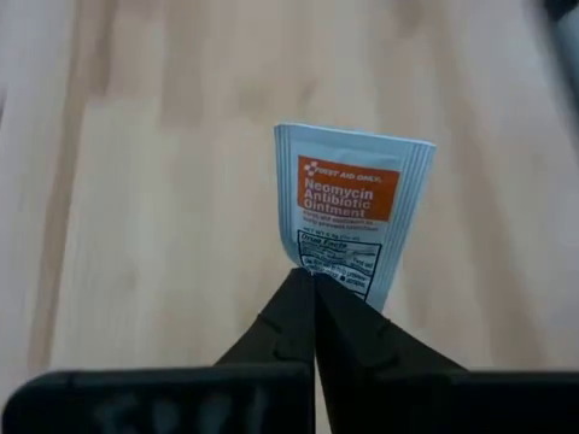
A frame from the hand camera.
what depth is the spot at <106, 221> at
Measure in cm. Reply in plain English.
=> The distance from the camera to the spot at <106, 221> is 20.4 cm.
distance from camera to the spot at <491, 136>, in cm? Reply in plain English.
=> Measured from the camera, the spot at <491, 136> is 25.6 cm away.
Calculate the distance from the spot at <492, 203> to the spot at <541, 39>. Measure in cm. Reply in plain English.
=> The segment joining the spot at <492, 203> and the spot at <541, 39> has a length of 14.8 cm.
